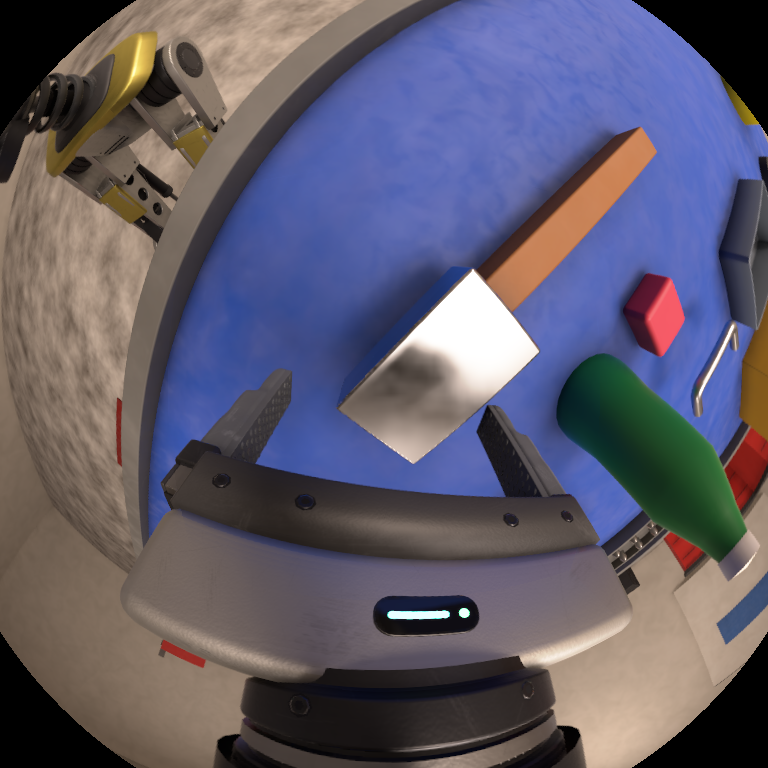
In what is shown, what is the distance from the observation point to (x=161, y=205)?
406 mm

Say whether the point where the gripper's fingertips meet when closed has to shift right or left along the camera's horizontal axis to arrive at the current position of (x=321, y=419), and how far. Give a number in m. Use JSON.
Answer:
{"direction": "left", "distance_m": 0.054}

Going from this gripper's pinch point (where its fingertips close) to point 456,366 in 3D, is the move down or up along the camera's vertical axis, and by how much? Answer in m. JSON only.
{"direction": "up", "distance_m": 0.020}

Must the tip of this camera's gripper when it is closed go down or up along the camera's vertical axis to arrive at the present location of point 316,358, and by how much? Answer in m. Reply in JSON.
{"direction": "up", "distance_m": 0.029}

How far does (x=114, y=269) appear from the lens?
88.7 centimetres

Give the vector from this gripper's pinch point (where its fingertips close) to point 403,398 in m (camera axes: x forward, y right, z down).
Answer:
(-0.011, 0.007, -0.003)

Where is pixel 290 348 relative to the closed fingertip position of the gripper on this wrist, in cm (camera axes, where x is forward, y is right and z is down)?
(4.0, -7.2, -3.7)

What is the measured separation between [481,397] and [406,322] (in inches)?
2.23

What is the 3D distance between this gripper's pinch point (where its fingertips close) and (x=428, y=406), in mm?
22

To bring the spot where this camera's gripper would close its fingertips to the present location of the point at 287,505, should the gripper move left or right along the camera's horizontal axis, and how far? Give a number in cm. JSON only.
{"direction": "left", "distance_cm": 2.4}

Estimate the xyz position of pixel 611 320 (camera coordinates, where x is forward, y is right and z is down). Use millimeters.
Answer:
(178, 198, -55)

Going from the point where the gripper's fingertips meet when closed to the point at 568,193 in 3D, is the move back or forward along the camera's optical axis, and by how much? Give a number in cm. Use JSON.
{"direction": "back", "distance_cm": 3.5}

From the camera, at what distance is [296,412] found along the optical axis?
0.21 meters

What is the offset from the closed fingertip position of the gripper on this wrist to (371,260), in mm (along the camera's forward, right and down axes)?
(15, -11, -91)

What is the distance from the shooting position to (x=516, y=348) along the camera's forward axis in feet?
0.42

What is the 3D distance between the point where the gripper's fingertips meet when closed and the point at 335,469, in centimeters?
12.1

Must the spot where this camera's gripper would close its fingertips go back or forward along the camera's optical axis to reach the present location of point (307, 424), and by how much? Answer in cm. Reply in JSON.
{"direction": "forward", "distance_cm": 6.8}

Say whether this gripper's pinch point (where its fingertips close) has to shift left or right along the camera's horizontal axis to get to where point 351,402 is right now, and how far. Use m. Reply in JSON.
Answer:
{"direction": "left", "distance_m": 0.020}

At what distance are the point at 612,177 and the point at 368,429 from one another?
0.774 ft
